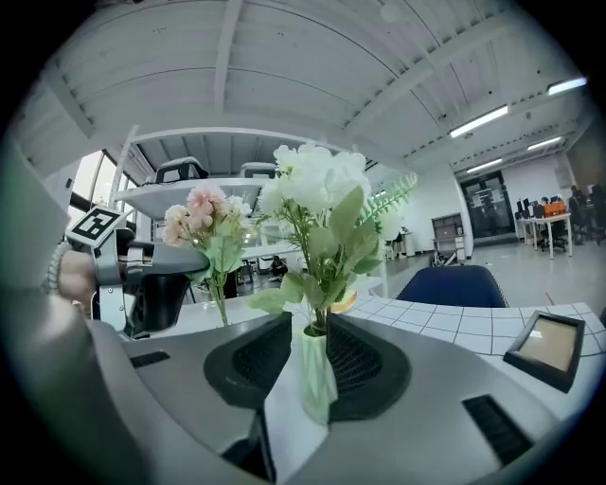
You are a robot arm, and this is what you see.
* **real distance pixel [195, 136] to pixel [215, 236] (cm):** 112.6
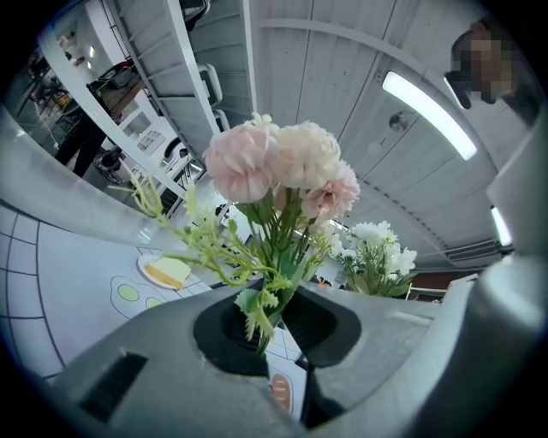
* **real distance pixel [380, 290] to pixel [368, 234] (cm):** 10.1
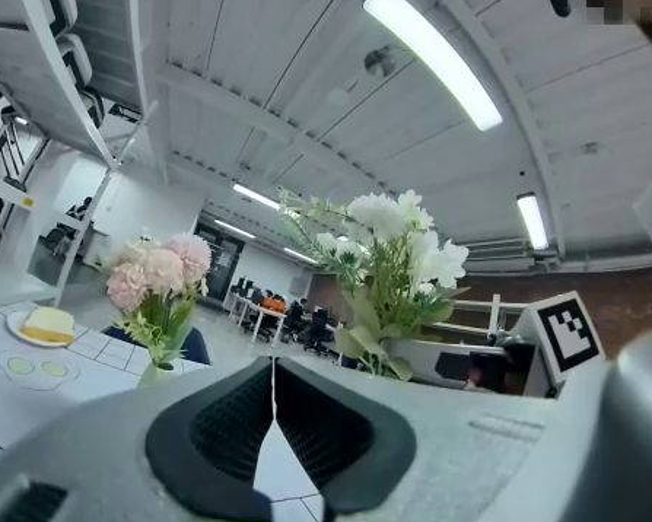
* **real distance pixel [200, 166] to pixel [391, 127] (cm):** 332.0
